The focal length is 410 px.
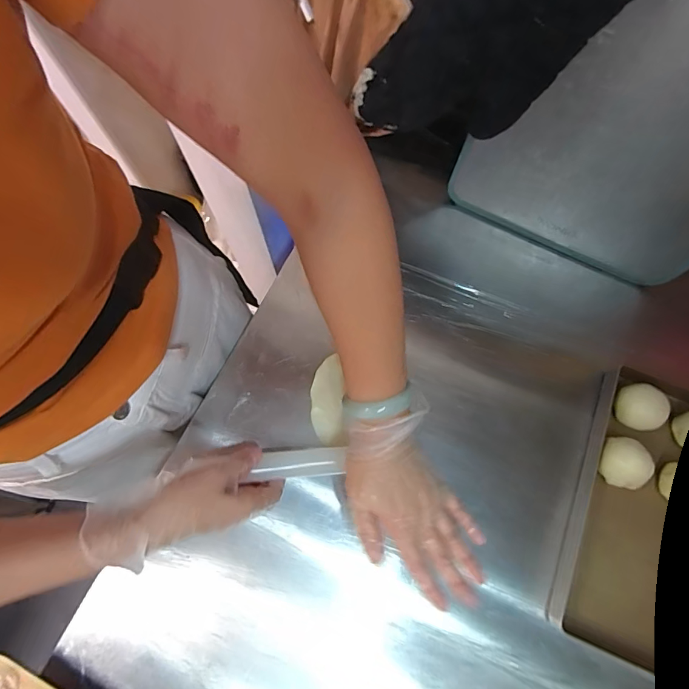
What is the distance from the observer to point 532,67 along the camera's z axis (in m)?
0.311

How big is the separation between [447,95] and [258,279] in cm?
59.2

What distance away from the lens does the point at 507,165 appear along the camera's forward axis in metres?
0.458

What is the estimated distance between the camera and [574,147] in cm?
40.8

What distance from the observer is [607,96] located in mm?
358

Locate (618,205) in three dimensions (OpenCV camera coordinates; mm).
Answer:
(292, -148, 437)

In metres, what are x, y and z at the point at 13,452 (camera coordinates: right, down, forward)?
(-0.248, 0.081, 0.309)

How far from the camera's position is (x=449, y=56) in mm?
301

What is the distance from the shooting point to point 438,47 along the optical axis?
0.302 meters

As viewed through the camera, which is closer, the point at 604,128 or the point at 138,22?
the point at 138,22

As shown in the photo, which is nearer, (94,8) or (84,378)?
(94,8)

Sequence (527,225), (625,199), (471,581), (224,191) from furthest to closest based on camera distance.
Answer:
(224,191)
(527,225)
(625,199)
(471,581)

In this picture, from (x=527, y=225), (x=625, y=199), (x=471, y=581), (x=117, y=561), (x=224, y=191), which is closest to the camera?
(x=117, y=561)

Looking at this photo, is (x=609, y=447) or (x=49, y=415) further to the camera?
(x=609, y=447)

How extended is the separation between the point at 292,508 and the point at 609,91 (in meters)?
0.483

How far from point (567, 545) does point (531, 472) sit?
1.403ft

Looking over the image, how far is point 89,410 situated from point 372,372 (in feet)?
0.739

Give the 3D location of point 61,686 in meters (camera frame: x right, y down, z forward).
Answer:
(-0.250, 0.303, 0.364)

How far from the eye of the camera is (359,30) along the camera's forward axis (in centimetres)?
40.8

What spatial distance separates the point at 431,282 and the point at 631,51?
270mm

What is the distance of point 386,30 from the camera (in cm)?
39.2

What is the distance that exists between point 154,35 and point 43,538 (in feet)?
1.048

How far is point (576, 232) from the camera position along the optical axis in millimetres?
490
